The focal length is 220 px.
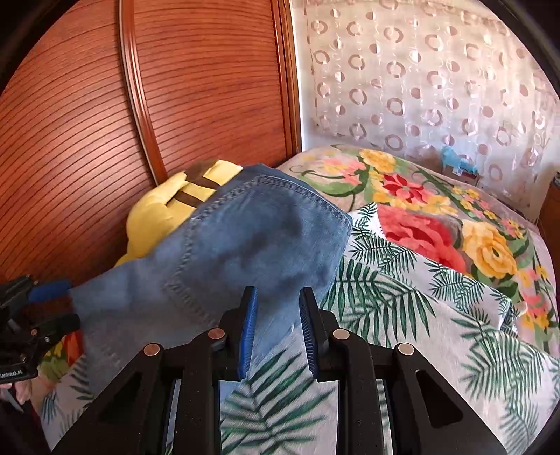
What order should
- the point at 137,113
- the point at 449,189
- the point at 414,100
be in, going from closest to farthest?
1. the point at 137,113
2. the point at 449,189
3. the point at 414,100

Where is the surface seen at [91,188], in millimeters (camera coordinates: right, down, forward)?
(-434, -125, 369)

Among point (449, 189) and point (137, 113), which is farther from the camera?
point (449, 189)

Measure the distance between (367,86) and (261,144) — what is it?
1107 millimetres

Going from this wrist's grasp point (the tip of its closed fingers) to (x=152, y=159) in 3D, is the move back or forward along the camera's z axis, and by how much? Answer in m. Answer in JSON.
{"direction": "forward", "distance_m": 0.351}

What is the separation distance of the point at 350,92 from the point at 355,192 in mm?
1172

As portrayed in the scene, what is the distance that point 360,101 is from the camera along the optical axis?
1.312m

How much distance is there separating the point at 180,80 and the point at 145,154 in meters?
0.229

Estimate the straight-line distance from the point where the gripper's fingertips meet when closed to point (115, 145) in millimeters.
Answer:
530

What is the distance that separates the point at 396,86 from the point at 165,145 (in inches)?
60.40

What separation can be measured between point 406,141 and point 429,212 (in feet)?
3.340

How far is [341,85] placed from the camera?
4.273 ft

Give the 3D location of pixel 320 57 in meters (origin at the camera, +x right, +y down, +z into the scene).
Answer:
(0.342, -1.409, 1.211)

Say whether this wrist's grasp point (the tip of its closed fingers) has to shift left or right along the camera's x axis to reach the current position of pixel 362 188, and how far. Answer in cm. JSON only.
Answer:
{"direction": "right", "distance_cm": 30.9}

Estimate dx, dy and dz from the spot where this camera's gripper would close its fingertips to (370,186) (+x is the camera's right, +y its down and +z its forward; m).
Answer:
(0.349, -0.244, 0.613)

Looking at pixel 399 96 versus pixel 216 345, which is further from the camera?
pixel 399 96

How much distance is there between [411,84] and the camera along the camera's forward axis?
1.006 m

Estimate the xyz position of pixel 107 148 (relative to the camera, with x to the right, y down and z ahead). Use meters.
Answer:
(-0.396, -0.219, 0.365)

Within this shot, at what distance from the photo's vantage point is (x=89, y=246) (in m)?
0.405

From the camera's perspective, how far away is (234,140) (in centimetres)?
69.7

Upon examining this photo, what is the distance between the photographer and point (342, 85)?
129.8 centimetres

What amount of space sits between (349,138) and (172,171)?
150.1 centimetres

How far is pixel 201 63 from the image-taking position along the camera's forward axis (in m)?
0.452

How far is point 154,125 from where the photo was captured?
0.442 m

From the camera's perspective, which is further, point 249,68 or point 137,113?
point 249,68

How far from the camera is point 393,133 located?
4.368ft

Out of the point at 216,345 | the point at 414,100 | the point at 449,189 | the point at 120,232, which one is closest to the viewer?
the point at 216,345
